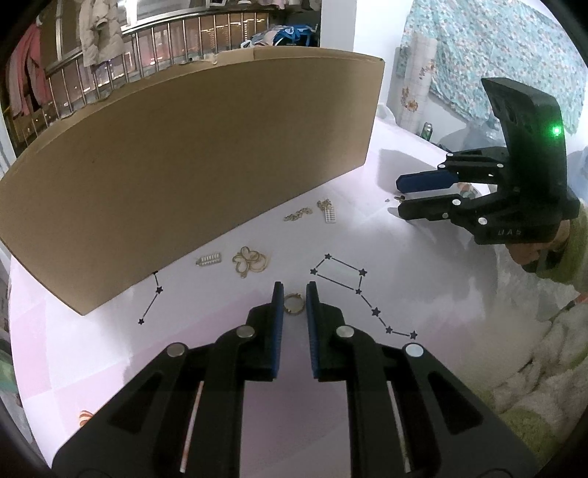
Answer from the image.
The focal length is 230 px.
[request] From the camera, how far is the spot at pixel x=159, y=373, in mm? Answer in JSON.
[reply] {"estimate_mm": 52}
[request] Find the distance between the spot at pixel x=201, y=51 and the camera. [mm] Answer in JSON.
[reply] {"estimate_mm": 1438}
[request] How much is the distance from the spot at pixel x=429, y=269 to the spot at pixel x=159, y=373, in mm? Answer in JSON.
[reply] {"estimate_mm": 169}
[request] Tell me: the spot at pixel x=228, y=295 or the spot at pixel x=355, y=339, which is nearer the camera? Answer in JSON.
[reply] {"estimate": "spot at pixel x=355, y=339"}
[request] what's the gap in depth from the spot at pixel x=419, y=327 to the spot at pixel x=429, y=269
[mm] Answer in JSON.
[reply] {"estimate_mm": 28}
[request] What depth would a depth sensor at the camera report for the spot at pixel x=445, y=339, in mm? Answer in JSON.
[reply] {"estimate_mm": 109}
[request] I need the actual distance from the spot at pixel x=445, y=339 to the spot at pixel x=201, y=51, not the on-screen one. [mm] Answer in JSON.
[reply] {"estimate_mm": 2403}
